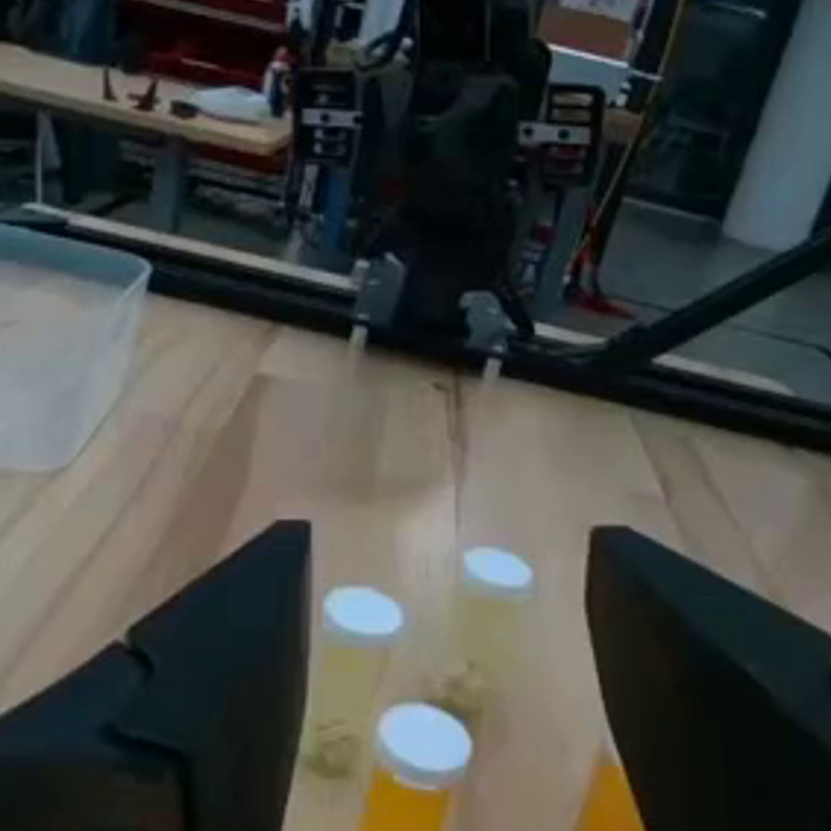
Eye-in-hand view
Question: Before I do anything, I need to know how wide the white cap at 424,744 is. In centimetres, please.
Answer: 2.6

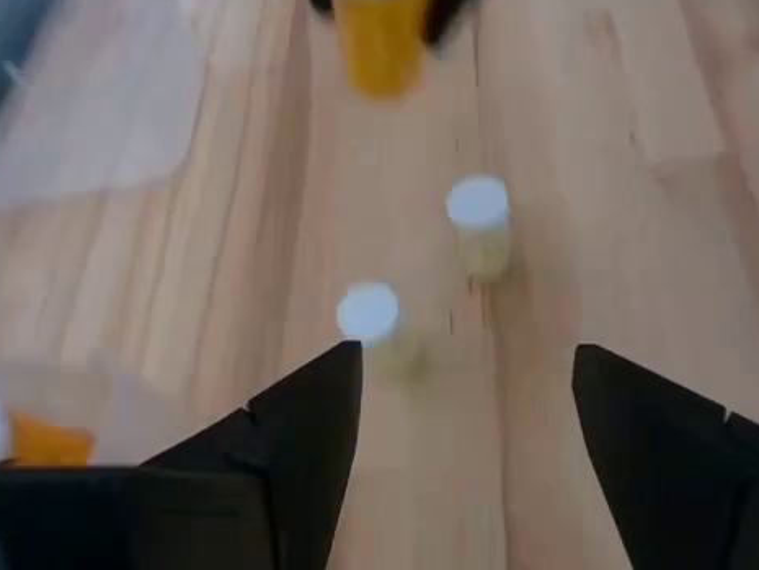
Question: Before I do anything, I need to know how wide the bottle at 479,200 is. In centimetres, please.
Answer: 2.4

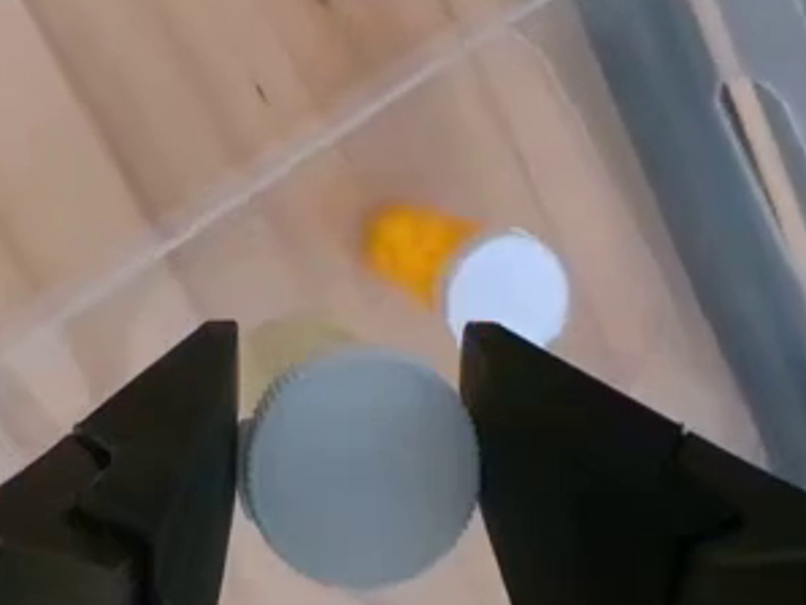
Question: Before I do anything, I need to know how wide the round white cap at 358,446 is. In centimetres, please.
Answer: 2.3

